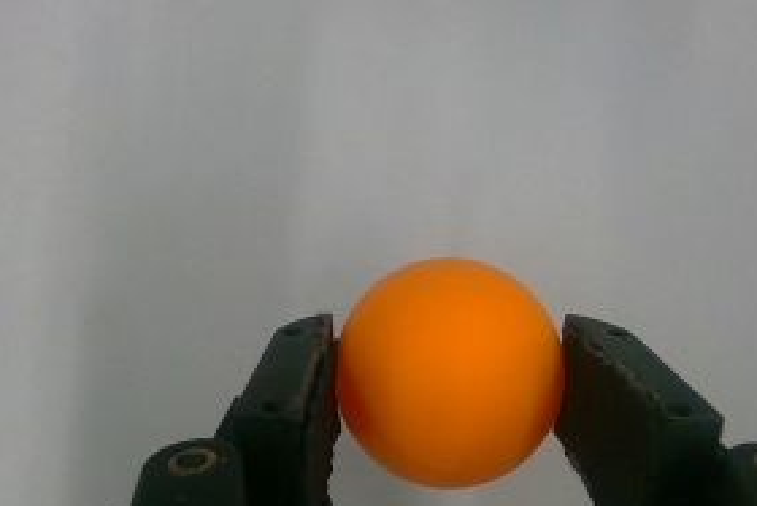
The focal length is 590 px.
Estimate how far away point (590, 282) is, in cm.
16.8
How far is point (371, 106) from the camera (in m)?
0.176
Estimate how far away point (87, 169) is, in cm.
18.2
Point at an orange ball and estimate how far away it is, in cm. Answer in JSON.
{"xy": [450, 361], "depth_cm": 7.9}
